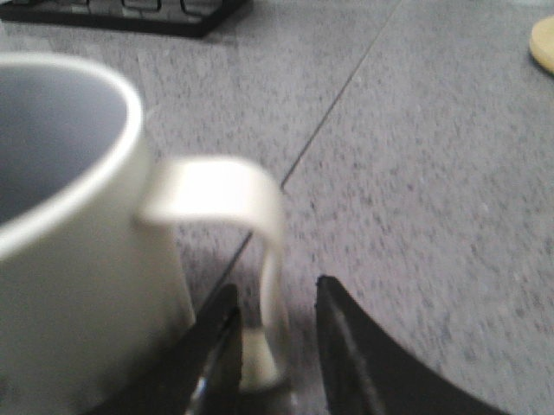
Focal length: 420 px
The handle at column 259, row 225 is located 0.06 m from the end effector's fingertips.
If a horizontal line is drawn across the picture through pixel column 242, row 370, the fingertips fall above it.
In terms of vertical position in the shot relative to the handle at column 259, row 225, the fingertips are further down.
